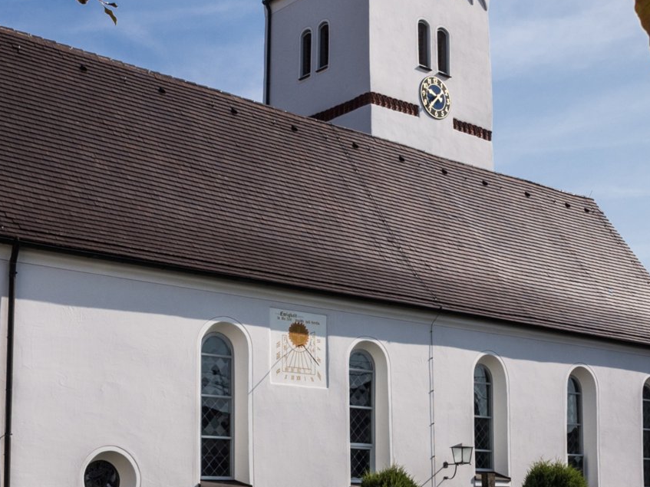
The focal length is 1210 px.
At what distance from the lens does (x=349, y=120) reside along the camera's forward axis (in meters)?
33.1

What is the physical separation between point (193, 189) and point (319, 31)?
1358cm

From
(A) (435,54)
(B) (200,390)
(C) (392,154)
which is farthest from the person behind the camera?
(A) (435,54)

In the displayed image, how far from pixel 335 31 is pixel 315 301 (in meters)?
13.8

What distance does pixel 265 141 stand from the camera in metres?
25.7

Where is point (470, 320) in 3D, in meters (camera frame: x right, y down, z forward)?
(2.99, 1.58, 25.04)

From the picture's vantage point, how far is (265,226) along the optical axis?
23.1 meters

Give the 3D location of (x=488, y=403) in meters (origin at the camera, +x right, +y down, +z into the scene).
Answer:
(3.48, 3.41, 25.88)

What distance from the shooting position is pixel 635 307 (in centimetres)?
3034

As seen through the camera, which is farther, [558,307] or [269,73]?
[269,73]

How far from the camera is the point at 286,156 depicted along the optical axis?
25816mm

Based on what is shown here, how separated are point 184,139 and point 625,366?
11997 millimetres

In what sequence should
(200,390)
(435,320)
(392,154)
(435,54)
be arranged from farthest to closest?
(435,54)
(392,154)
(435,320)
(200,390)

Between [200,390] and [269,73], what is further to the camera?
[269,73]

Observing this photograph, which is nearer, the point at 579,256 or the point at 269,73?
the point at 579,256

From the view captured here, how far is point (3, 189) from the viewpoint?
1944cm

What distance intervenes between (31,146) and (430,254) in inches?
363

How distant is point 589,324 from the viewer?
27.8 metres

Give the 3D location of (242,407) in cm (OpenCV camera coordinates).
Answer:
(-142, 285, 2112)

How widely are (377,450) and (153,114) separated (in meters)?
7.86

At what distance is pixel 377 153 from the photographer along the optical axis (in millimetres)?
28487

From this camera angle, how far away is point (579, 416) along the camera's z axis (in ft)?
91.1

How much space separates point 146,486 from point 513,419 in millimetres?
9185
